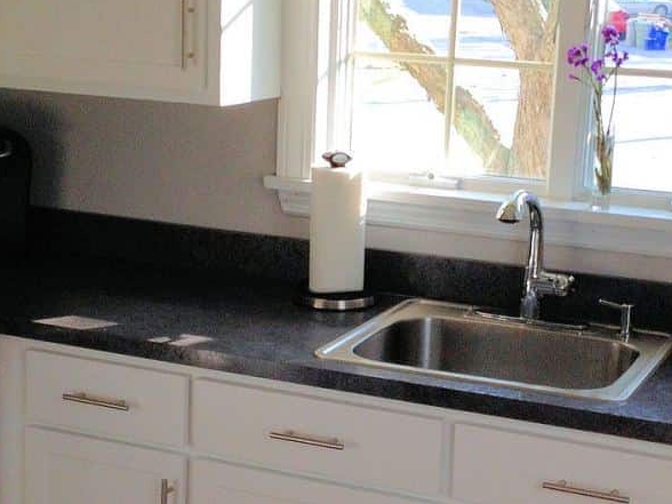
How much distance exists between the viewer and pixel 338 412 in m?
2.57

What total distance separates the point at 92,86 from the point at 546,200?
98 centimetres

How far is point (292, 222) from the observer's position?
320cm

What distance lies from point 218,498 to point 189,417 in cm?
16

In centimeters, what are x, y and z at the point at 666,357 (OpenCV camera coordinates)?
(62, 20, 270)

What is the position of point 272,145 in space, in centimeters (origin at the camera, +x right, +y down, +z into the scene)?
(-14, -24, 320)

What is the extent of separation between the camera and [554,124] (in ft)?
9.73

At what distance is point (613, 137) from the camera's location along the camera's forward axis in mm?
2927

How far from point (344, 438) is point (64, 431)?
0.61 m

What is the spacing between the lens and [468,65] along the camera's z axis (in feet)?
10.0

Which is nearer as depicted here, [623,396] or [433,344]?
[623,396]

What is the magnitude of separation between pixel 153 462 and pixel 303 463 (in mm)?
320

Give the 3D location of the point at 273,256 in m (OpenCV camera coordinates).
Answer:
(-0.14, 0.01, 3.22)

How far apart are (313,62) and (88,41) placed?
481mm

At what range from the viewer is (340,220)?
2959 millimetres

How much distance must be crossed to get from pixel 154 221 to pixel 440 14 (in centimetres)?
82

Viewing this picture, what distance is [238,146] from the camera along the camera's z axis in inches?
127

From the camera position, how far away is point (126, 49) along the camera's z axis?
2963mm

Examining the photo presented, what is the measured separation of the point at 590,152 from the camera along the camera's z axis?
2.97 metres

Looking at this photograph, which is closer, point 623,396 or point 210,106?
point 623,396
